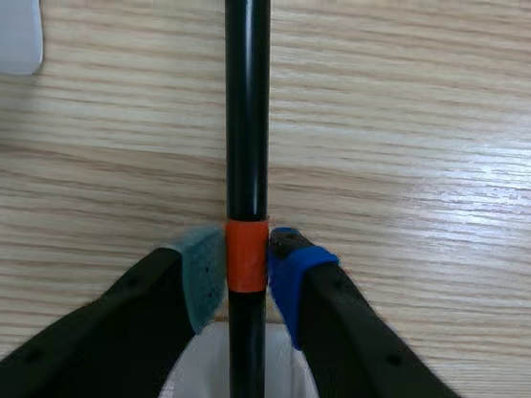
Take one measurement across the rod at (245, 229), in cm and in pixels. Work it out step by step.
Physical size ≈ 1.3 cm
Edges: (226, 229), (268, 229)
Size in the image = 268 − 226 = 42 px
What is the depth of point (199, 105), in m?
0.12
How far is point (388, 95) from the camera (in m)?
0.13
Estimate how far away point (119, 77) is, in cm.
11.6
